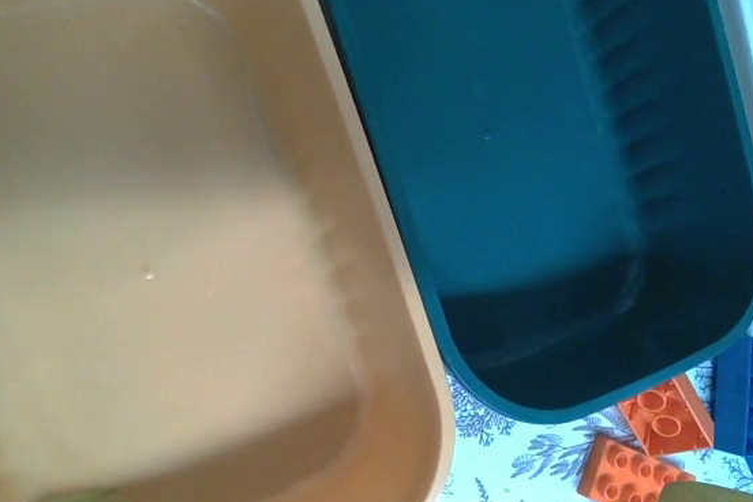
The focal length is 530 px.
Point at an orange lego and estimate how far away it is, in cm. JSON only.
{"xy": [669, 416], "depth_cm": 26.0}
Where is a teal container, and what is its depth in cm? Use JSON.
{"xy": [559, 137], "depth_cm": 27.0}
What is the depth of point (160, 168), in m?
0.212
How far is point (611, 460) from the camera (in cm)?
26.5
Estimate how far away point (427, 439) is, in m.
0.188
